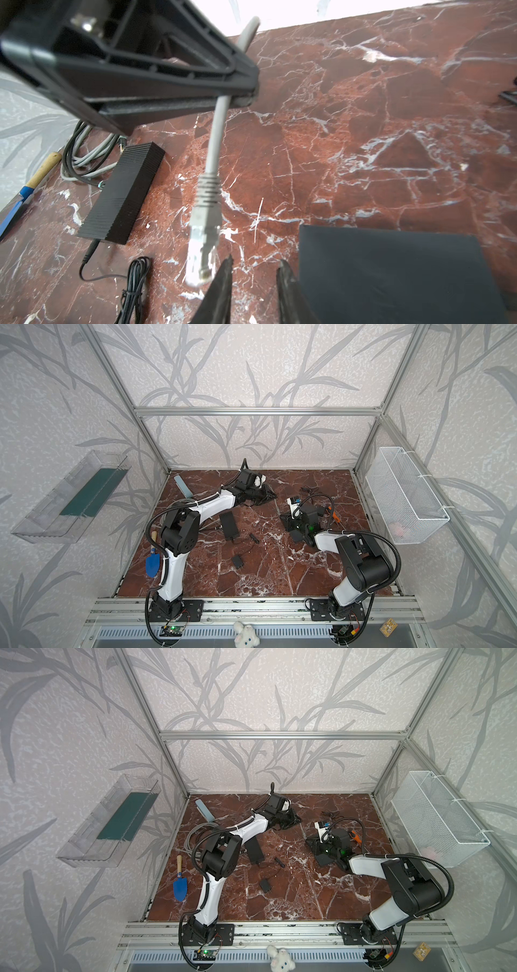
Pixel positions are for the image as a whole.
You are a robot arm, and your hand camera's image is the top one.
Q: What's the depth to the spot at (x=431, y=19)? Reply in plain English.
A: The spot at (x=431, y=19) appears at a camera distance of 23.6 centimetres.
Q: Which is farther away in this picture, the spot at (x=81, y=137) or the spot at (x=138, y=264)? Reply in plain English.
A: Between the spot at (x=138, y=264) and the spot at (x=81, y=137), the one that lies farther from the camera is the spot at (x=81, y=137).
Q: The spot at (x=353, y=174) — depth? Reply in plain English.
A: Relative to the camera, the spot at (x=353, y=174) sits at a depth of 17.5 centimetres.
